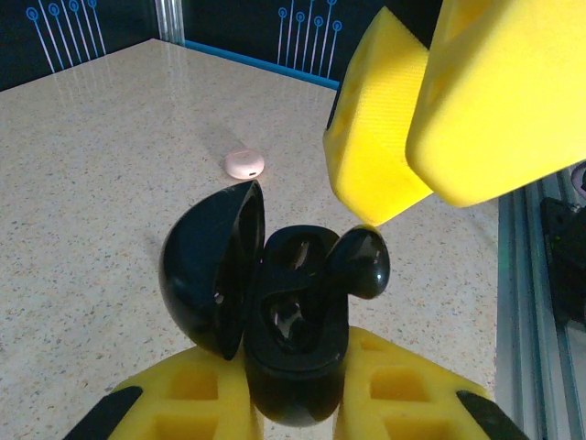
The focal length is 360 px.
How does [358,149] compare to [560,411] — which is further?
[560,411]

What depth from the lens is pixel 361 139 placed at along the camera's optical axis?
91 mm

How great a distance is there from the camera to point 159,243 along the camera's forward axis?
343 mm

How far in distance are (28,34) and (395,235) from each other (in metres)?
0.608

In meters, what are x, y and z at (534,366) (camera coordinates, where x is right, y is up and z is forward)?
(0.203, -0.123, 0.297)

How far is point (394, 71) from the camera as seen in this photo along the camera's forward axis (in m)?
0.097

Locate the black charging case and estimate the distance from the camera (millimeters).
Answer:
(293,357), 63 millimeters

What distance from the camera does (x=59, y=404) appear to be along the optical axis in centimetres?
23.3

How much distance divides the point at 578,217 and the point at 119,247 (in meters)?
0.462

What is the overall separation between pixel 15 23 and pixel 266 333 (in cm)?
67.2

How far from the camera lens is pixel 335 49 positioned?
67.0 centimetres

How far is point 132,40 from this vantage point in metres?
0.708

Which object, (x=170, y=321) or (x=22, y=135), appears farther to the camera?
(x=22, y=135)

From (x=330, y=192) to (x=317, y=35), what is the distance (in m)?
0.395

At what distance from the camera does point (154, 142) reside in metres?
0.466

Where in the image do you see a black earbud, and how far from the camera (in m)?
[362, 261], 0.068 m

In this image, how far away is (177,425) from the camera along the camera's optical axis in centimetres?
5.7

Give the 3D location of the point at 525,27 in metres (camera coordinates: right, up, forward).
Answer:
(0.031, 0.026, 0.048)

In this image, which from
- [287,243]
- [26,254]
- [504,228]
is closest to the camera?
[287,243]
